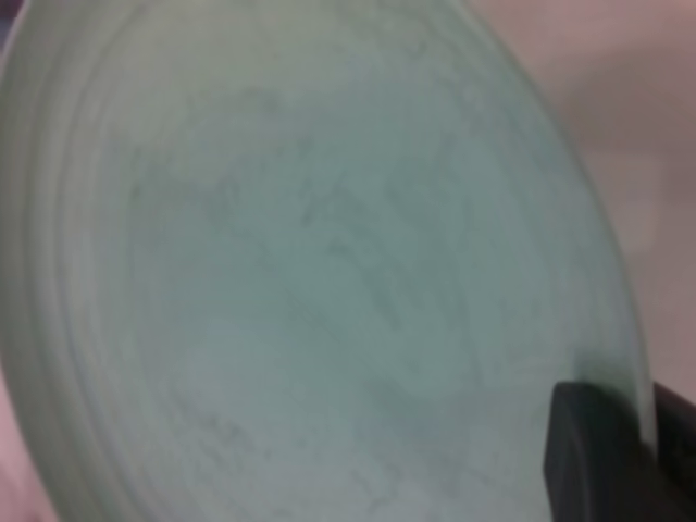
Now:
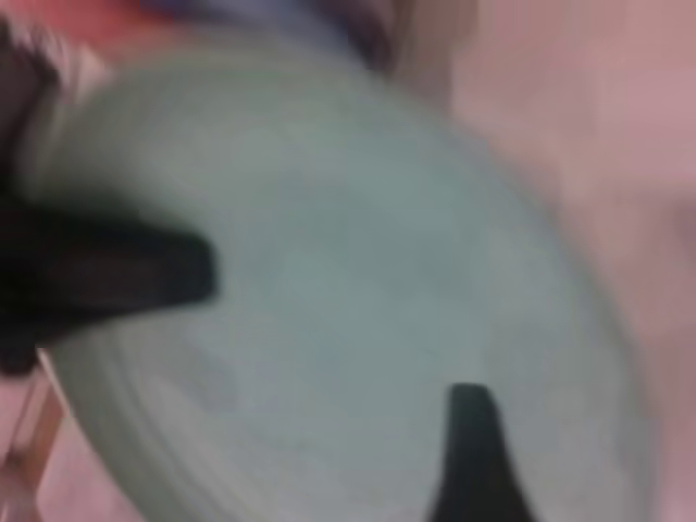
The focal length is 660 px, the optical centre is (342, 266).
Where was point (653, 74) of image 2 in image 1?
out of view
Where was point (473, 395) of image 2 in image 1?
on the gripper
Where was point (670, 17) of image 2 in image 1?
out of view
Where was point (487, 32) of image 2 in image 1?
out of view
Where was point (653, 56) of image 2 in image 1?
out of view
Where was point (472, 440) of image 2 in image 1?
on the gripper
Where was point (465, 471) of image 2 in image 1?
on the gripper
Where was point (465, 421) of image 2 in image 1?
on the gripper
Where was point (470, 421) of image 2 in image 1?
on the gripper
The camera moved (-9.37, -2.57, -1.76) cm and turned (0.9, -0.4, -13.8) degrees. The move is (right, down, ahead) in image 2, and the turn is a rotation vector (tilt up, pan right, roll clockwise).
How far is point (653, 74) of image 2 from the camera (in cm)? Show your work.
Same point in image 1: out of view, so can't triangulate
Depth by eye ~ 28.5 cm
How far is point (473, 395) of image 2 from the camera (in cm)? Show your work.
Same point in image 1: it moves with the camera, so can't triangulate
Depth by eye ~ 11.7 cm
